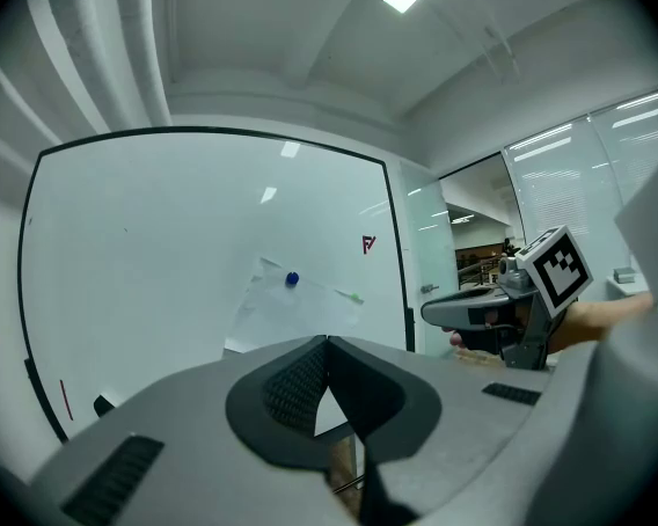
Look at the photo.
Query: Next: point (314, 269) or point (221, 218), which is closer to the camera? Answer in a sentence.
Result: Measured from the camera, the closer of point (314, 269) and point (221, 218) is point (221, 218).
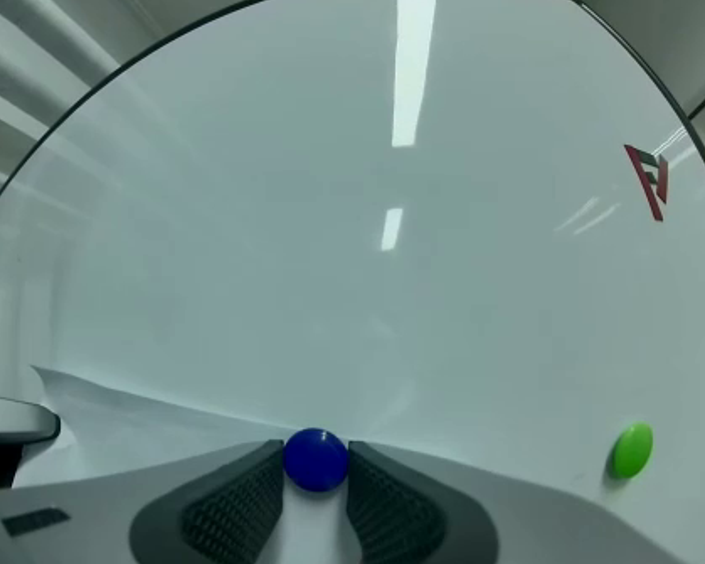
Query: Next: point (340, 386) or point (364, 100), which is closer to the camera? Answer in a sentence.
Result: Measured from the camera, the closer of point (340, 386) and point (364, 100) is point (340, 386).
